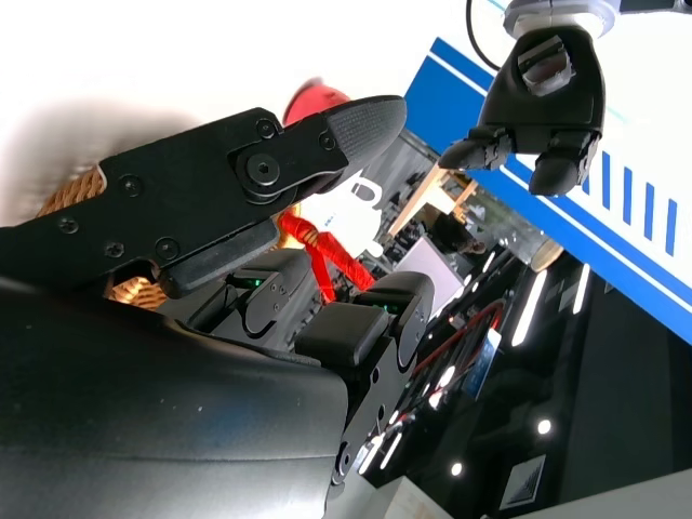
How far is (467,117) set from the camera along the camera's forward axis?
114.7 cm

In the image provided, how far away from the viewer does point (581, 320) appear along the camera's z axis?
149.85 inches

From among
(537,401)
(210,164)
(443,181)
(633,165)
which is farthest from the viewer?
(537,401)

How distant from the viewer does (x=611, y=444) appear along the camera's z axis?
275.6 centimetres

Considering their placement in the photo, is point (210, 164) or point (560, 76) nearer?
point (210, 164)

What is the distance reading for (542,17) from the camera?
321 millimetres

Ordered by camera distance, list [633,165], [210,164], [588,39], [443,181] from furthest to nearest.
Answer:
1. [443,181]
2. [633,165]
3. [588,39]
4. [210,164]

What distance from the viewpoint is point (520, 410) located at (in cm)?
360.8

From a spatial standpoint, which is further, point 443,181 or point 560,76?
point 443,181

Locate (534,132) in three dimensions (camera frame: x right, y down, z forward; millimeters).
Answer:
(145, -102, 332)

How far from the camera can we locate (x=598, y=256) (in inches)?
46.04

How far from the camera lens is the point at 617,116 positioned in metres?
0.867

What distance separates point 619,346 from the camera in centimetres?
327.2

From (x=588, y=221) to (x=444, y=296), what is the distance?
64.5 centimetres

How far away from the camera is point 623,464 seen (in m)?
2.605

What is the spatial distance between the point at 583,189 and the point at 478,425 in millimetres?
3325

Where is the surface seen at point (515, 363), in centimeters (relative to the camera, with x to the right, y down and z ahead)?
(159.9, 97.6, 409.1)

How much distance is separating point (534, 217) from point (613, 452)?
233.4 cm

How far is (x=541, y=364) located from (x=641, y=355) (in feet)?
2.881

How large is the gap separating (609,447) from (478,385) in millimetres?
1468

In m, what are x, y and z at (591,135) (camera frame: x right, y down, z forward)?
(0.181, -0.095, 0.315)

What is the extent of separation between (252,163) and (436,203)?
4.939ft

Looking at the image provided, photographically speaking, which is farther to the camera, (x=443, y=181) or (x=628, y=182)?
(x=443, y=181)
